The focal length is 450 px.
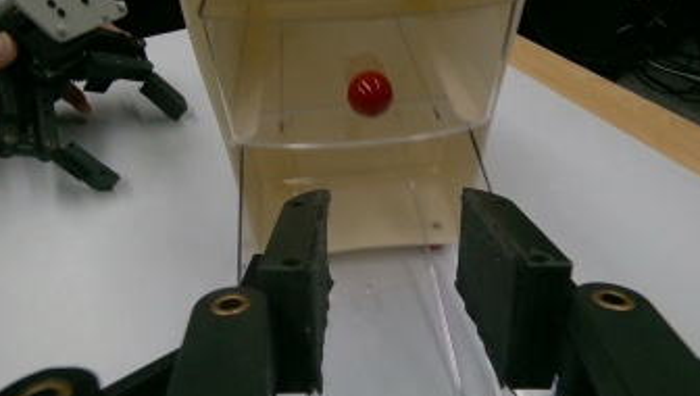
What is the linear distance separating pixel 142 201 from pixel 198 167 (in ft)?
0.159

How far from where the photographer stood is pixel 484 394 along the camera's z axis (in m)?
0.225

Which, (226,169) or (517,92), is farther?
(517,92)

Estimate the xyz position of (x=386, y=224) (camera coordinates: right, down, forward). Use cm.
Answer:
(2.3, 1.6, 28.6)

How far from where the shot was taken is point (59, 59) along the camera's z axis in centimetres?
31.6

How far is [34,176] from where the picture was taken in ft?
1.153

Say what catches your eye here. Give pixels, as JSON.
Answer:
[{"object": "red knob", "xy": [369, 92]}]

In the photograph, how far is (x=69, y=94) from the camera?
15.64 inches

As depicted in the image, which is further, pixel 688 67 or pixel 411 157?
pixel 688 67

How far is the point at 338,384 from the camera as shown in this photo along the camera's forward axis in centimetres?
23.1

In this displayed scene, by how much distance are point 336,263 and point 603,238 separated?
17.6 centimetres

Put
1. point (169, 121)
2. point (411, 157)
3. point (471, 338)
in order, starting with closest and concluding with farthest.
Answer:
point (471, 338) < point (411, 157) < point (169, 121)

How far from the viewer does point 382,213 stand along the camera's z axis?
0.294 m

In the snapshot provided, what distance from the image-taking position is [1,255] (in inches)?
11.67

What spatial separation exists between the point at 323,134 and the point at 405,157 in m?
0.133

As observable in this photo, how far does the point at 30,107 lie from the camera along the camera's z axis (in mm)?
312

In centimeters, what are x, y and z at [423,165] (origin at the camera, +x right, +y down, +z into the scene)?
(5.3, -2.3, 32.5)

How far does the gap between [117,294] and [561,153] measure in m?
0.333
